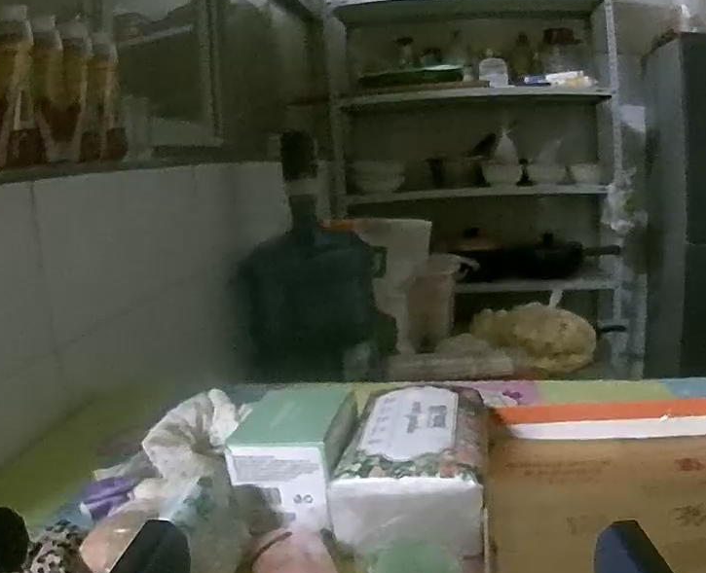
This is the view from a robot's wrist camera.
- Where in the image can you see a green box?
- <283, 449>
